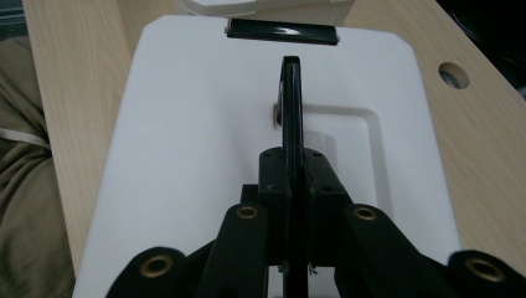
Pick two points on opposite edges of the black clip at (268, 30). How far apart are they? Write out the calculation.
Real span: about 6.0 cm
Endpoints: (226, 27), (336, 35)
Apparent span = sqrt((336 - 226)^2 + (35 - 27)^2) = 110 px
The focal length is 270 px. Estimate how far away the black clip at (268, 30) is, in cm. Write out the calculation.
Depth = focal length * real span / apparent span = 270 * 6.0 / 110 = 14.7 cm
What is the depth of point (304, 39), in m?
0.148
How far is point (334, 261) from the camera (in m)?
0.076
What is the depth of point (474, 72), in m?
0.411
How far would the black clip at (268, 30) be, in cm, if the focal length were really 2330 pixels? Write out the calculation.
Depth = focal length * real span / apparent span = 2330 * 6.0 / 110 = 127.1 cm
